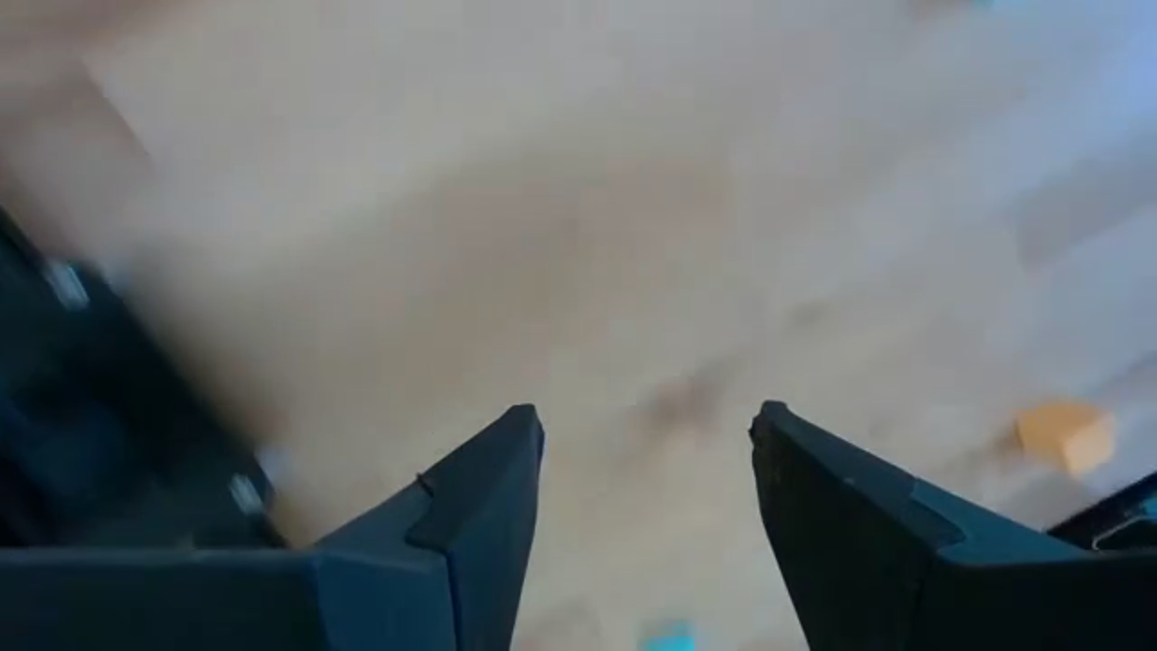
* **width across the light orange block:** 4.1 cm
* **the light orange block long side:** 5.8 cm
